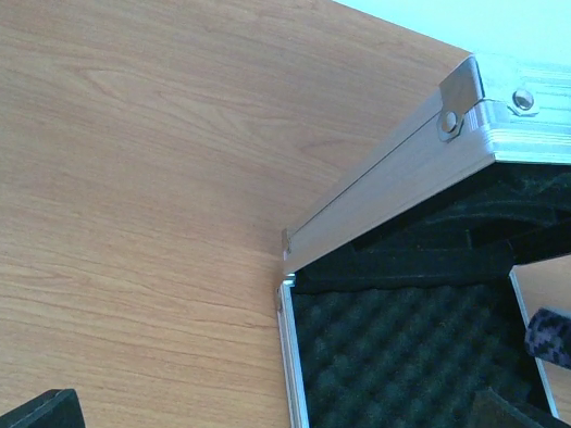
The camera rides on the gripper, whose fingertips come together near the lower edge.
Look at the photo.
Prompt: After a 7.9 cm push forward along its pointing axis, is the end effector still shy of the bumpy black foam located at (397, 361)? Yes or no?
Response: Yes.

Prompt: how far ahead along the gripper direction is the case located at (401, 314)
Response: 21.6 cm.

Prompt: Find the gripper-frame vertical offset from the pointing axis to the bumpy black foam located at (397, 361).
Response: Down: 13.1 cm.

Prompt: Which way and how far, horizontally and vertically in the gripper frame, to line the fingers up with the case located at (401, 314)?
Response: Right: 9.9 cm, down: 10.7 cm.

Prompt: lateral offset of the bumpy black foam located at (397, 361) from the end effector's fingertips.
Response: Right: 9.2 cm.

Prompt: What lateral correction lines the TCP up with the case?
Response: Right: 9.9 cm.

